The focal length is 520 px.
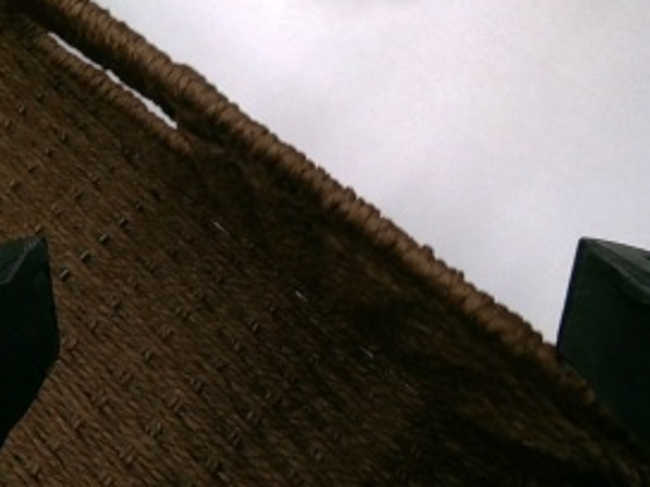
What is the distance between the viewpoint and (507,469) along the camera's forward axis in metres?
0.204

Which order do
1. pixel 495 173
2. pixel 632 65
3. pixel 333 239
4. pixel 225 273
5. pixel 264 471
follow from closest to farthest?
pixel 333 239 → pixel 264 471 → pixel 225 273 → pixel 495 173 → pixel 632 65

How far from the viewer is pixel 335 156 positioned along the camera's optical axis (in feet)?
0.791

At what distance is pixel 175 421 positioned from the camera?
0.203 meters

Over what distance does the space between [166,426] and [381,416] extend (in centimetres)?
8.6

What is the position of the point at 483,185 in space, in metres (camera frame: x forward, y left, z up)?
(0.241, -0.070, 0.026)

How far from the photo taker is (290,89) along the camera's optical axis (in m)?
0.250

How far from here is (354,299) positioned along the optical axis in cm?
17.0

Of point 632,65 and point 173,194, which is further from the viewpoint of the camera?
point 632,65

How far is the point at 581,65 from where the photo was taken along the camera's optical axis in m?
0.262

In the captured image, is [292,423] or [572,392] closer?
[572,392]

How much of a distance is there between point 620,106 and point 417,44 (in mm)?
98

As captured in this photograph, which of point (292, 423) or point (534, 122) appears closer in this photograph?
point (292, 423)

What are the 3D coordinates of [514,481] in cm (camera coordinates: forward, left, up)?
(20.3, -7.1, -9.0)

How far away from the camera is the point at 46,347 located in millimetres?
84

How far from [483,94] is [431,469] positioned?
16.9 cm

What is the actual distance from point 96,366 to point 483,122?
0.204 meters

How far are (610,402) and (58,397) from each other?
0.198 m

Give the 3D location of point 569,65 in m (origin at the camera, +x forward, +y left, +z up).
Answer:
(0.262, -0.116, 0.085)

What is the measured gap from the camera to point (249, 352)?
0.213 meters

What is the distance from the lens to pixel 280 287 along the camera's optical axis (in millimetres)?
221

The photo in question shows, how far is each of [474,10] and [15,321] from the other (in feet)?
0.860

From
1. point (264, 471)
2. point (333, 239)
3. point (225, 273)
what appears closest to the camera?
point (333, 239)
